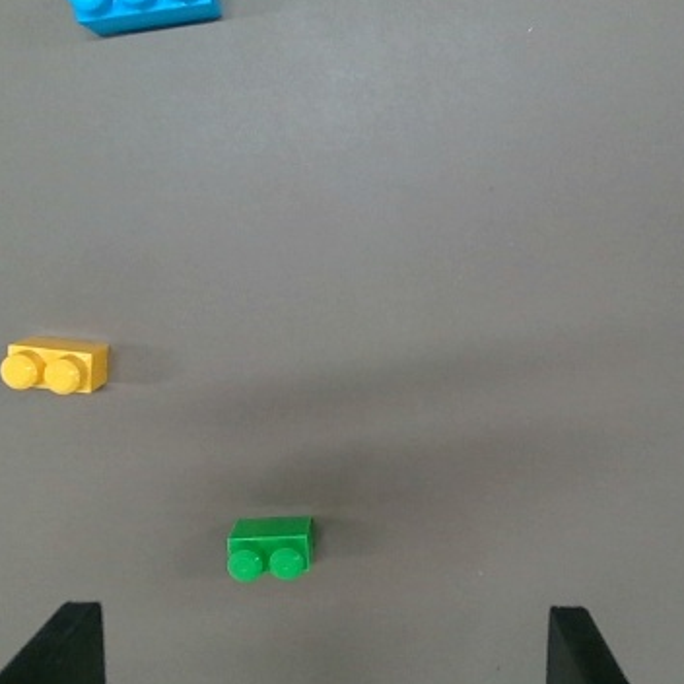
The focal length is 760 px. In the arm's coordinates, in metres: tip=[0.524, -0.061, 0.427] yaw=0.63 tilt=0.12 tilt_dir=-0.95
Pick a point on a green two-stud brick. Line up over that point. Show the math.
Green two-stud brick: at (278, 543)
Where the gripper would land: (364, 301)
Gap right in the picture ≈ -0.070 m
Gap up in the picture ≈ -0.183 m
Picture right, in the arm's axes = (cos(yaw), sin(yaw)) = (cos(0.63), sin(0.63)) = (0.808, 0.589)
Picture up, in the arm's axes = (-sin(yaw), cos(yaw)) = (-0.589, 0.808)
Move = gap right × picture right + gap up × picture up = -0.070 × (0.808, 0.589) + (-0.183) × (-0.589, 0.808) = (0.051, -0.189) m
New position = tip + move = (0.524, -0.061) + (0.051, -0.189) = (0.575, -0.250) m
Distance to move = √(0.051² + (-0.189)²) = 0.196 m
Already lined up (within 0.02 m)? 0.196 ≥ 0.02, so no
